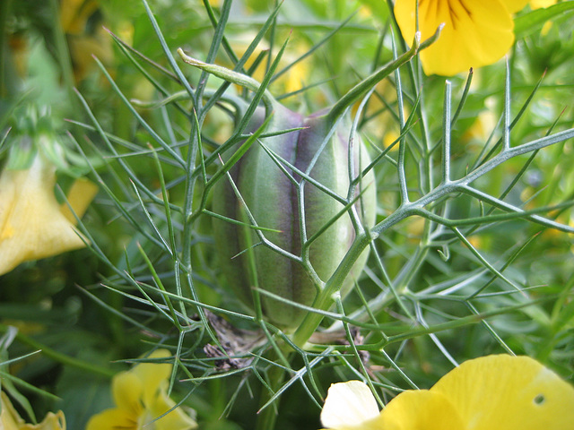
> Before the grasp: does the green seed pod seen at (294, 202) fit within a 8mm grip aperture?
no
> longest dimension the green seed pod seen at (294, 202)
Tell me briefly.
Around 38mm, longest side.
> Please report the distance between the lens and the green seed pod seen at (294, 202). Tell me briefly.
82mm.
